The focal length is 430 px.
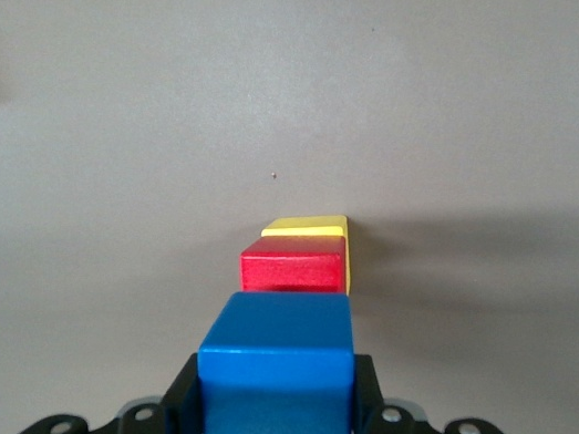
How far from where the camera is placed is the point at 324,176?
0.291m

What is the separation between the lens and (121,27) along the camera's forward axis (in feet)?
0.983

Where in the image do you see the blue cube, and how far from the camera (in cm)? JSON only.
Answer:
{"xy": [277, 381], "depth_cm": 12.9}

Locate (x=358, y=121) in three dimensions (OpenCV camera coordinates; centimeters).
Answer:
(4.6, -6.3, 28.2)

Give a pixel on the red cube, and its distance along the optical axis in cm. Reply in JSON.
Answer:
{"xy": [292, 265], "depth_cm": 18.5}

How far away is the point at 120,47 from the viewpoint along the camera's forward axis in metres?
0.302

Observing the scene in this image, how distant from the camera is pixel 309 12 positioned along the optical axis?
277mm

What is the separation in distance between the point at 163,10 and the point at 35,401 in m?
0.324

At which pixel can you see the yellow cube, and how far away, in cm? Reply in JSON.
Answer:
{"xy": [320, 225], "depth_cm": 26.0}

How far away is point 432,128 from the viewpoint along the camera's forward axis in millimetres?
274

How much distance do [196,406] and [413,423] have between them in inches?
2.66

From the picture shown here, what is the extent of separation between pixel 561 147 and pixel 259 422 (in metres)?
0.249

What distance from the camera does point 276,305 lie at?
0.161 m

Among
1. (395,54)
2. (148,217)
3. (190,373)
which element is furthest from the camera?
(148,217)

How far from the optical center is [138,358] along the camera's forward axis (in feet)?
1.105

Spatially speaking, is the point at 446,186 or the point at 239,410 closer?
the point at 239,410

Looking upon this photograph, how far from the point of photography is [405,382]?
0.303 m

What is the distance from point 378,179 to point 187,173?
0.437 feet

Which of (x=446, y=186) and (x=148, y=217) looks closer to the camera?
(x=446, y=186)

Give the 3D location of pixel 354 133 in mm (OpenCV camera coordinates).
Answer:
(44, -55, 283)
